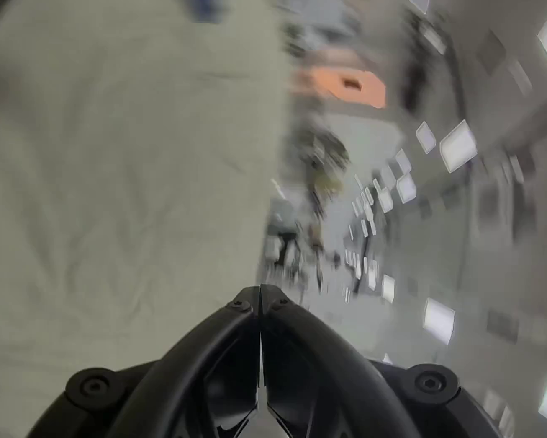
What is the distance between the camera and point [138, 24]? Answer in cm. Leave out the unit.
18.7
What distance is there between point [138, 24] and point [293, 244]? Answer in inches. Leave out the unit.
167.5
